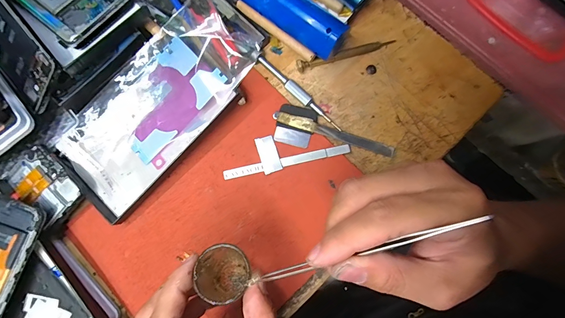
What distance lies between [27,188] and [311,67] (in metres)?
0.301

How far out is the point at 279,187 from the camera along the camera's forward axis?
0.308 metres

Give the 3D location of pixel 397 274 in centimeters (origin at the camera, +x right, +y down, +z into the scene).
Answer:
(6.0, 6.0, 16.2)

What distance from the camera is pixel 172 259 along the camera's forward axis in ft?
0.982

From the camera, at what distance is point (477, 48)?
359mm

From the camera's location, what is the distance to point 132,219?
306 millimetres

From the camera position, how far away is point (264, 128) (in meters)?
0.320

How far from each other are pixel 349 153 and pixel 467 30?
21.7cm

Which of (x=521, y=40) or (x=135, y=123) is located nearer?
(x=135, y=123)

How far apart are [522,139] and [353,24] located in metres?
0.300

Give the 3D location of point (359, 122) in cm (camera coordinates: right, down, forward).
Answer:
(8.0, -3.8, 32.4)

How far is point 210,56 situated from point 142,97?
7.7 cm

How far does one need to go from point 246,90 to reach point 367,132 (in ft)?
0.437

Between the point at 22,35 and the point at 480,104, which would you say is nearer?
the point at 22,35

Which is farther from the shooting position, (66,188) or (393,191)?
(66,188)

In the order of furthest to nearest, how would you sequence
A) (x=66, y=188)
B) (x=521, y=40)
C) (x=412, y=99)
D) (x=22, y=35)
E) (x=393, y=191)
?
(x=521, y=40) > (x=412, y=99) > (x=66, y=188) > (x=22, y=35) > (x=393, y=191)

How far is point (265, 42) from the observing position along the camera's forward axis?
337 mm

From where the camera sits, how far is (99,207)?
0.984 feet

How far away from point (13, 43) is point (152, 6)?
129 mm

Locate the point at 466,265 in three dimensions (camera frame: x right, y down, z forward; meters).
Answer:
(0.100, 0.058, 0.169)

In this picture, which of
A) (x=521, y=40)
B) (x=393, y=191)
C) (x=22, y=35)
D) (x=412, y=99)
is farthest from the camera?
(x=521, y=40)

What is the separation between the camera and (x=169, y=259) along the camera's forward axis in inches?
11.78

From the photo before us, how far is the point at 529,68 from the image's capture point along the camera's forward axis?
356mm
